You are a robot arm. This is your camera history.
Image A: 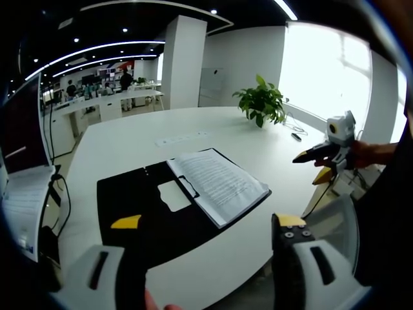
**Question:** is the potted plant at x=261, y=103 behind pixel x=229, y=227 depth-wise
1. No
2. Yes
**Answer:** 2.

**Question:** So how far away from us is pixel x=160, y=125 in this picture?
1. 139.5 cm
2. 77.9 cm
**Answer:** 2.

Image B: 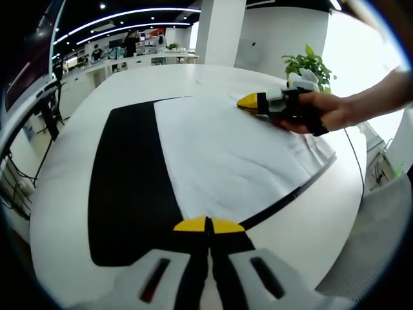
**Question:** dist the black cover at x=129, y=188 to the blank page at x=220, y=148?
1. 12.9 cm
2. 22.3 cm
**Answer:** 1.

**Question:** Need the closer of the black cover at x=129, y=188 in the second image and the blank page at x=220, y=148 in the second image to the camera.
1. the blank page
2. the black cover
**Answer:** 2.

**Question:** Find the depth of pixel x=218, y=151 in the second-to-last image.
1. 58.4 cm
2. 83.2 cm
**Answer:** 1.

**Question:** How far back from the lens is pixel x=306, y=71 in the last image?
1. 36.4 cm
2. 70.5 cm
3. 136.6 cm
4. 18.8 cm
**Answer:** 4.

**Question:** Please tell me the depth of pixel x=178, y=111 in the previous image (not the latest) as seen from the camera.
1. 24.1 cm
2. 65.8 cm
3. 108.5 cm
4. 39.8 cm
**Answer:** 3.

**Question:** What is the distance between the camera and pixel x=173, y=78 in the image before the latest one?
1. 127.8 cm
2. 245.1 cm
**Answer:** 2.

